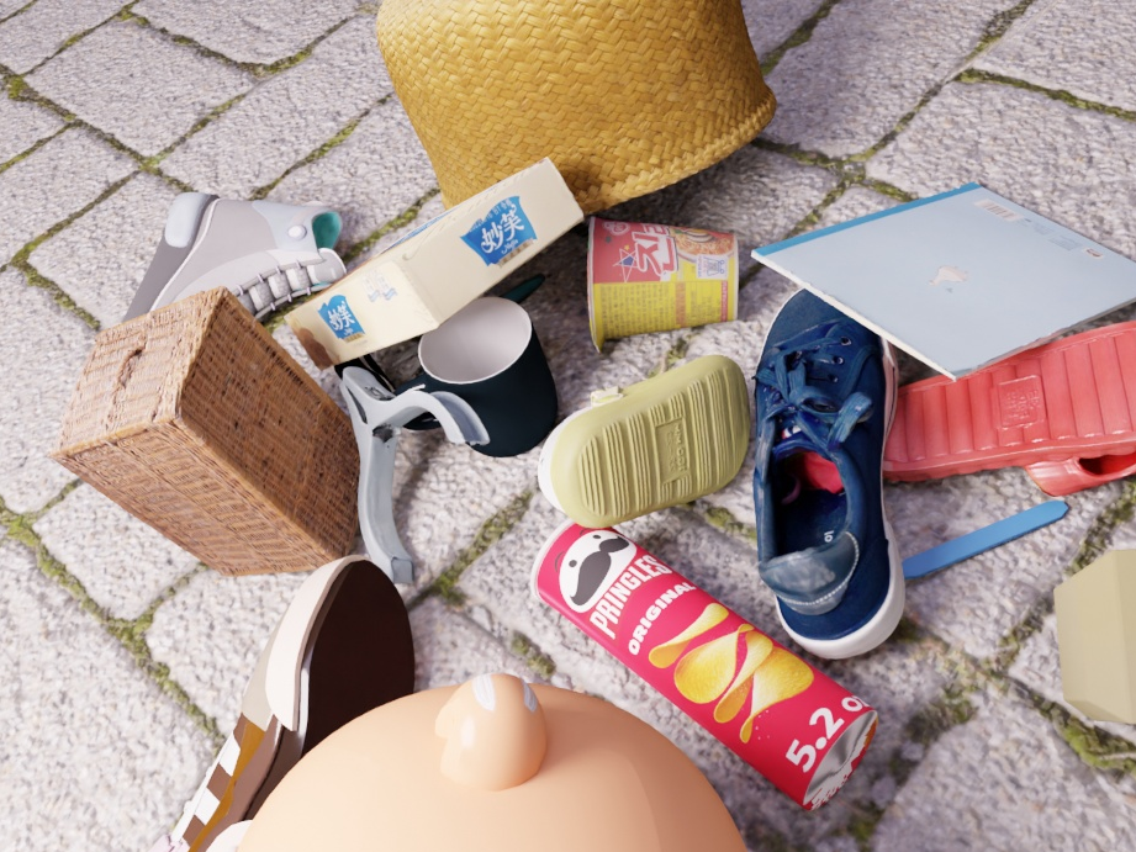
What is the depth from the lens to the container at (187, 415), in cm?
78.4
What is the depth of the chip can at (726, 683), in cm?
68.2
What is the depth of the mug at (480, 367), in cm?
83.7
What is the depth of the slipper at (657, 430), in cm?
75.8
